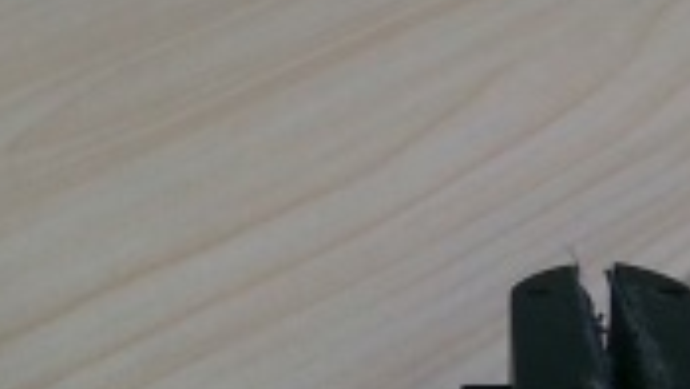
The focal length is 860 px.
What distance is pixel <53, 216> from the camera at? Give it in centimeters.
20.5 cm
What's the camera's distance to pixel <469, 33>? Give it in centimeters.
23.0 cm
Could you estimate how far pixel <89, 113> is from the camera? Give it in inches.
8.9 in
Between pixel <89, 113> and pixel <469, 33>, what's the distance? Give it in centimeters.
9.6 cm
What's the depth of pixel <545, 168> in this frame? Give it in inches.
7.8 in
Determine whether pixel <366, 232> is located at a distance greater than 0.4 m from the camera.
Nope
